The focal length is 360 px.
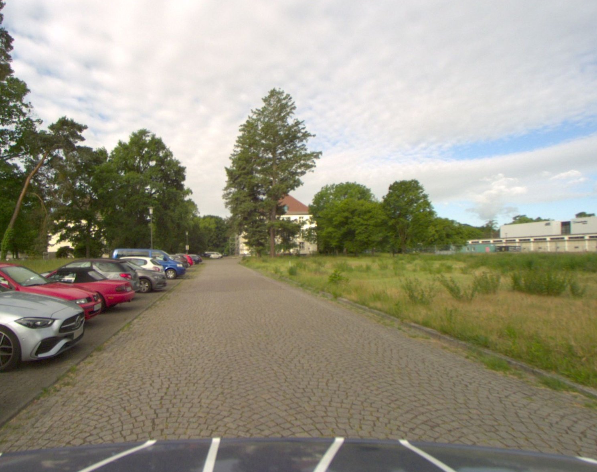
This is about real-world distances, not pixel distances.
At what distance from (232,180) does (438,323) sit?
59.0m

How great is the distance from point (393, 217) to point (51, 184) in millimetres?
49402

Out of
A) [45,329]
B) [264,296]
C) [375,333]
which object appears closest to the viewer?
[45,329]

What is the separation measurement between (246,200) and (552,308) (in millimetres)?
55756

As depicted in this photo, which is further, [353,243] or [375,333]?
[353,243]

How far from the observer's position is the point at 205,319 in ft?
28.8

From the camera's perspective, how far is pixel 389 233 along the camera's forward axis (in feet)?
184

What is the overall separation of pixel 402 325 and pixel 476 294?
17.0 feet

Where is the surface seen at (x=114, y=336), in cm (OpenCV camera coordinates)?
(-386, 211, 692)

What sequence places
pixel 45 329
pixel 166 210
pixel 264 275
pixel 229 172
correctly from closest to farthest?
pixel 45 329
pixel 264 275
pixel 229 172
pixel 166 210

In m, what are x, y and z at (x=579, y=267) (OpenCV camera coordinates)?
(12.76, 1.60, 20.69)

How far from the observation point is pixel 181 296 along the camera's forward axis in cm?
1389

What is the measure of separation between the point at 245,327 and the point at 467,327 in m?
4.58

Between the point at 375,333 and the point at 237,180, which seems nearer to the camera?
the point at 375,333

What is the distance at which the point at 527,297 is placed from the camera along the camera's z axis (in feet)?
42.0

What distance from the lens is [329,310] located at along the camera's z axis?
35.4 feet

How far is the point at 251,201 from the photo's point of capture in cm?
6509

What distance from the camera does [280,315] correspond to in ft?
31.2

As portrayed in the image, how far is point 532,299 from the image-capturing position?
12.4 m

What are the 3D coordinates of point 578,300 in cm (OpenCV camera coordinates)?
(747, 183, 1208)

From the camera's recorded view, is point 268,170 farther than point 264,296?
Yes

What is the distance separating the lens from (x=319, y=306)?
1185 centimetres

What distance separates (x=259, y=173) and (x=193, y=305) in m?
55.6
